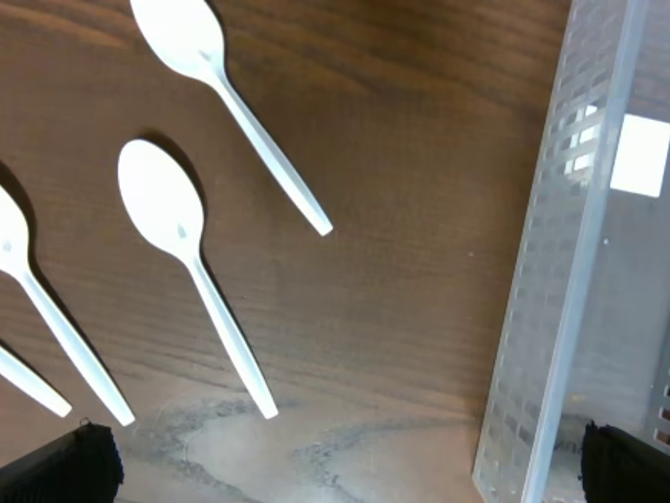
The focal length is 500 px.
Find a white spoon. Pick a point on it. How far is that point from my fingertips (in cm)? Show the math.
Where the fingertips would meet: pixel (338, 452), depth ≈ 9.5 cm
White spoon: pixel (161, 198), depth ≈ 26.8 cm
Forward = object depth - fingertip depth = 26.8 - 9.5 = 17.3 cm
Right of the fingertips ≈ -9.7 cm
Down from the fingertips ≈ -7.6 cm
Total distance = sqrt(forward^2 + right^2 + down^2) = sqrt(17.3^2 + (-9.7)^2 + (-7.6)^2) = 21.2 cm
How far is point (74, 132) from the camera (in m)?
0.268
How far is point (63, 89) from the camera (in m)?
0.266
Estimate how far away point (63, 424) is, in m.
0.277
